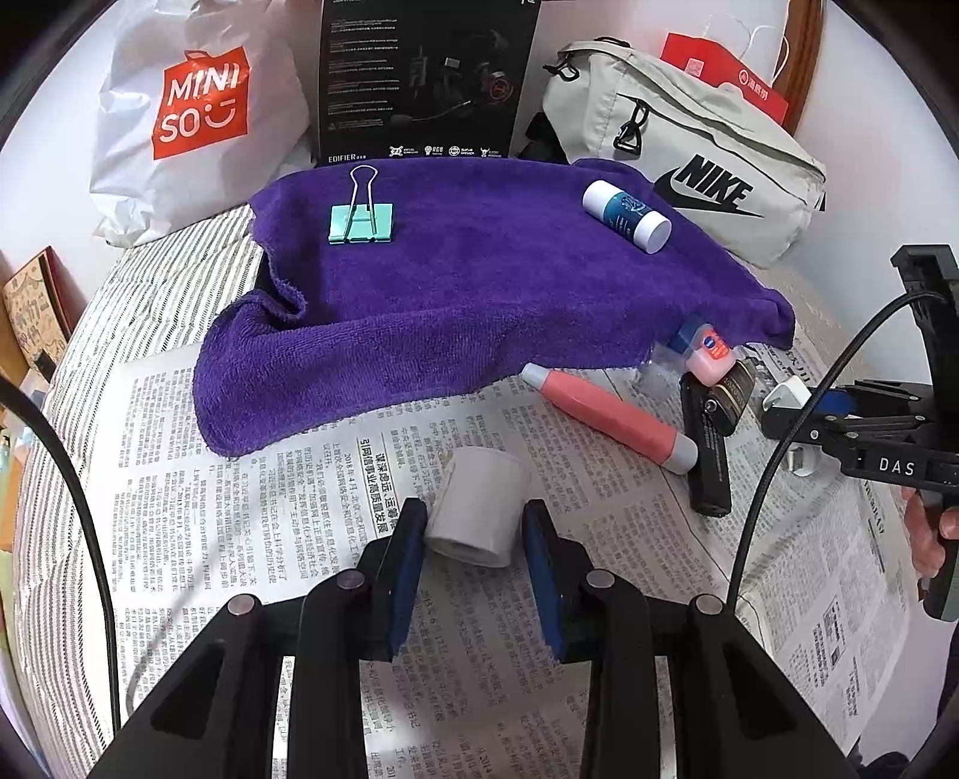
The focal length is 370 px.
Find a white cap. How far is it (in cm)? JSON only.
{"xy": [476, 507], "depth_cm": 10.2}
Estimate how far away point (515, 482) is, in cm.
11.2
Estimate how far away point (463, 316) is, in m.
0.13
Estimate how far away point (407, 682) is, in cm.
9.1
